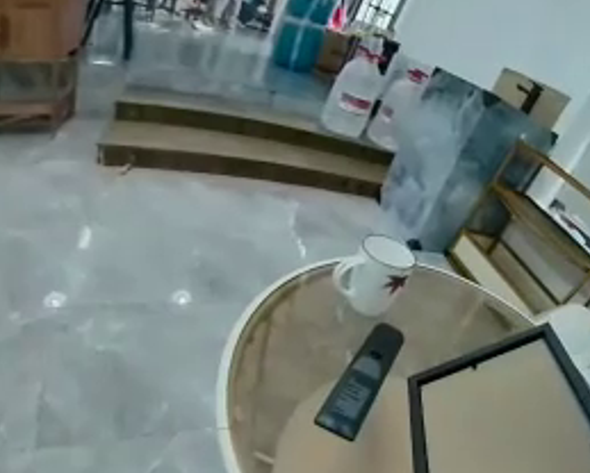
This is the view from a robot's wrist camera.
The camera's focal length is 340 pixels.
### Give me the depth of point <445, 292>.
631 mm

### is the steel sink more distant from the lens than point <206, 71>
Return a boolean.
Not in this picture

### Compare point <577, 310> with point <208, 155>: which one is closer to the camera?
Point <577, 310>

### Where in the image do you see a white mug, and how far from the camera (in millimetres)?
<383, 276>, 433 mm

